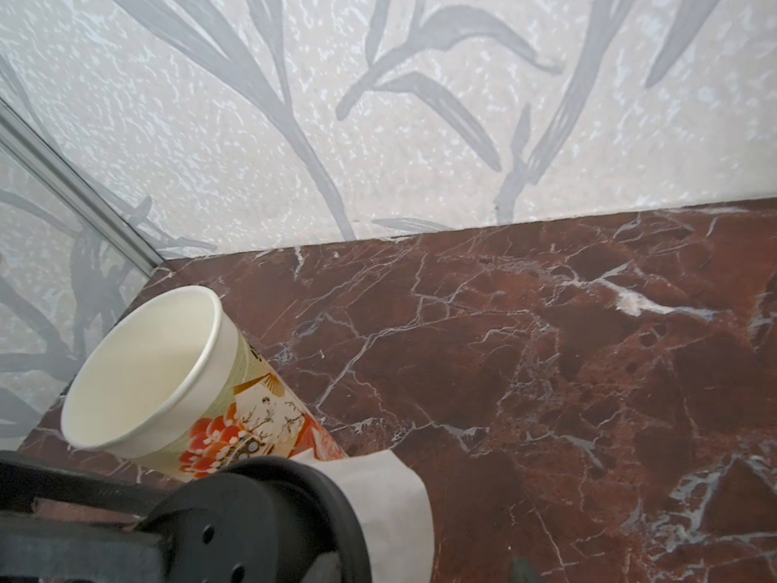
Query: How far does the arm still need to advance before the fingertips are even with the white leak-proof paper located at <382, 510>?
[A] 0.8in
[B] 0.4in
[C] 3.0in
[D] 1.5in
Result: [A] 0.8in
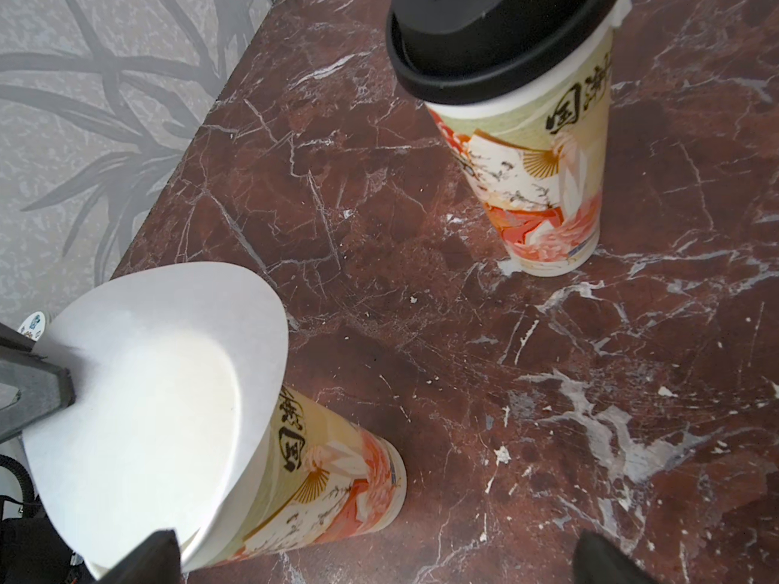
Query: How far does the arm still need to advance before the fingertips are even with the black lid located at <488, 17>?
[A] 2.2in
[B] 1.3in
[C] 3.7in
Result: [C] 3.7in
